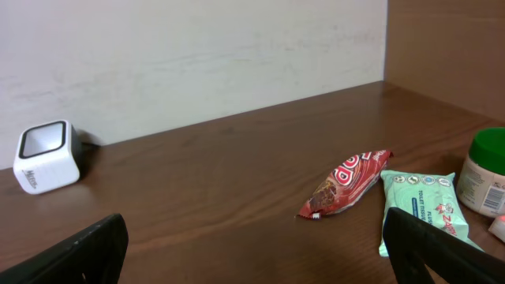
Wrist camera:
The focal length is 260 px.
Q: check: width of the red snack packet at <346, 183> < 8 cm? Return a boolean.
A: True
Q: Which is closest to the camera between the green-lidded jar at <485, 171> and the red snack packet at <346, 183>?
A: The green-lidded jar.
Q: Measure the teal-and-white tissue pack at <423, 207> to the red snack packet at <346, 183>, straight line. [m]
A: Around 0.091 m.
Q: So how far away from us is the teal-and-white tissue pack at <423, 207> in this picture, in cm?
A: Around 28.3 cm.
